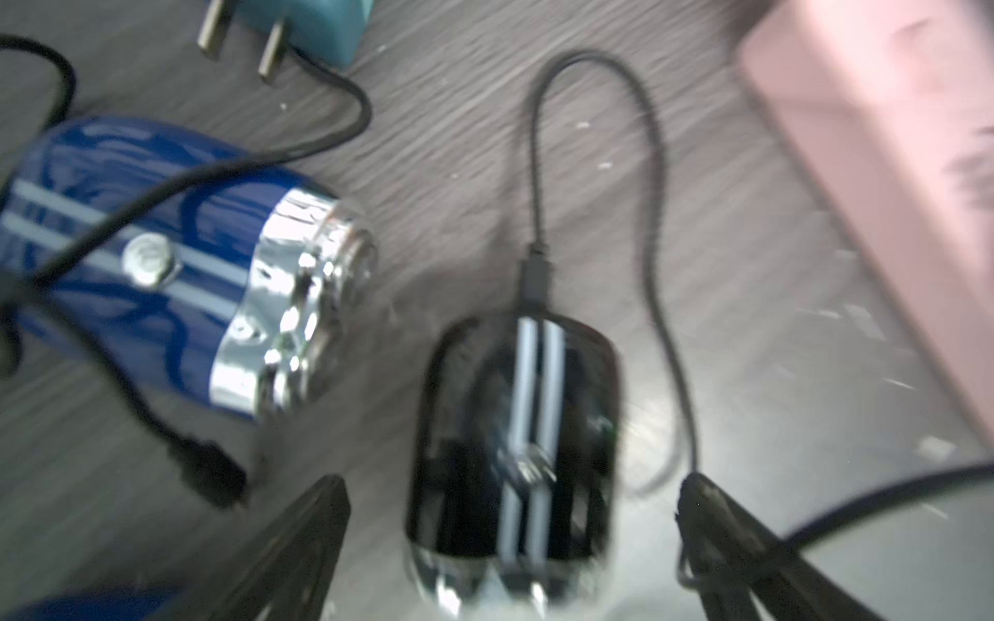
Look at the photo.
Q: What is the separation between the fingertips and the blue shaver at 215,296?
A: The blue shaver at 215,296 is 3.2 in away.
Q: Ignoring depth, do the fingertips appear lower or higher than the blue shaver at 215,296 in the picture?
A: The fingertips are lower in the picture.
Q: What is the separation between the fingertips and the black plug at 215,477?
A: The black plug at 215,477 is 2.9 in away.
